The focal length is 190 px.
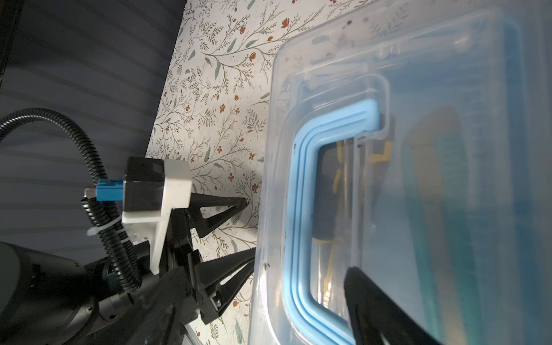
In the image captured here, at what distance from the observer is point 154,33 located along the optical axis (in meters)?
0.550

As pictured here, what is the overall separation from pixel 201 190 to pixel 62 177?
0.393 metres

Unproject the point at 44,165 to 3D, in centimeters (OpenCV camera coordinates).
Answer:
(-52.0, -0.6, 45.4)

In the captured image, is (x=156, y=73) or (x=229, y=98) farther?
(x=156, y=73)

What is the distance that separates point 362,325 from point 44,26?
0.689 meters

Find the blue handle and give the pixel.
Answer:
(304, 209)

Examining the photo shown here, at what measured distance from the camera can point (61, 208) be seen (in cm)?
49.3

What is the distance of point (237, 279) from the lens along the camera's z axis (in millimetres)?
202

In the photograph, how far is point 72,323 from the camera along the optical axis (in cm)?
15.3

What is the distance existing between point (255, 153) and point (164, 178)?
0.612ft

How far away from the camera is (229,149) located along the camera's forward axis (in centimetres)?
35.5

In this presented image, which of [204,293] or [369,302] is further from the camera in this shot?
[204,293]

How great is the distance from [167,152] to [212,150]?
17.7cm

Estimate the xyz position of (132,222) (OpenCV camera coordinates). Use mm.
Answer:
(-100, 38, 146)

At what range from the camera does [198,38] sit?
482mm

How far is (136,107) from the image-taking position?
55.6cm

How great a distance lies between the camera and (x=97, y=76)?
482 millimetres

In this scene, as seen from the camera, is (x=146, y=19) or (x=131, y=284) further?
(x=146, y=19)
